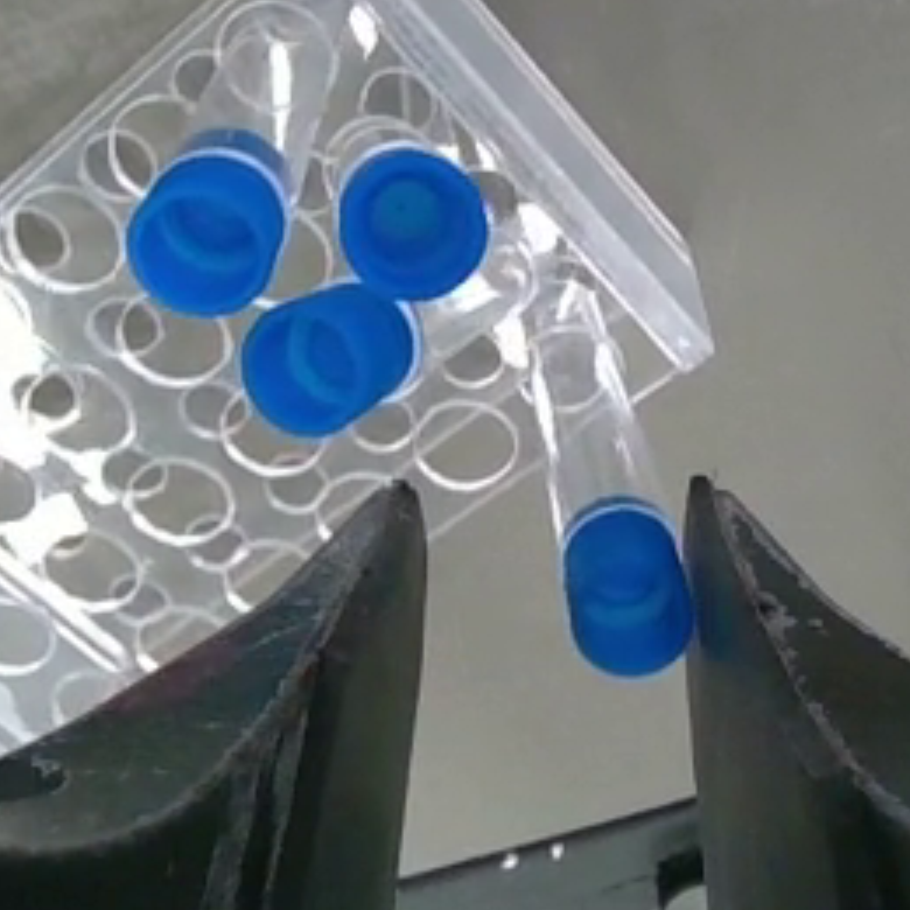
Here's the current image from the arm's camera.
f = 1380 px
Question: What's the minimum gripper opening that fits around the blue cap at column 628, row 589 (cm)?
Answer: Just about 1.1 cm.

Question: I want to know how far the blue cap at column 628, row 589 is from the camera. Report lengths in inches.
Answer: Maybe 5.1 in.

